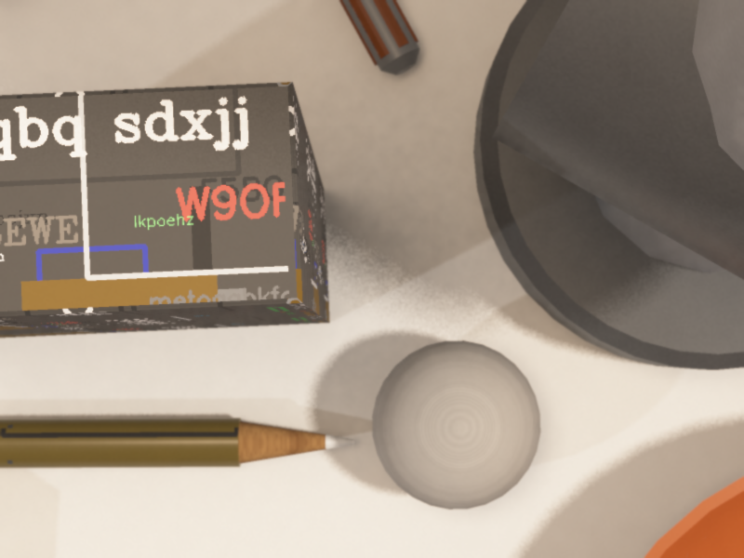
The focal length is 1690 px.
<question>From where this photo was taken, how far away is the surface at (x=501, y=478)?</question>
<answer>approximately 16.4 inches</answer>
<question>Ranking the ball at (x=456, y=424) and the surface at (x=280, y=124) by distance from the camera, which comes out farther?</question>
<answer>the ball at (x=456, y=424)</answer>
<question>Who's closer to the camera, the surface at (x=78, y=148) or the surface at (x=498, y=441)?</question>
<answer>the surface at (x=78, y=148)</answer>
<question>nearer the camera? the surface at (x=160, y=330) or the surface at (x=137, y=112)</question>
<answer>the surface at (x=137, y=112)</answer>
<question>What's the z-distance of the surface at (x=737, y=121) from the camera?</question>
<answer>approximately 10.1 inches</answer>
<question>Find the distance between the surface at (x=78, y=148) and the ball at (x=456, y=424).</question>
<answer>approximately 6.4 inches</answer>
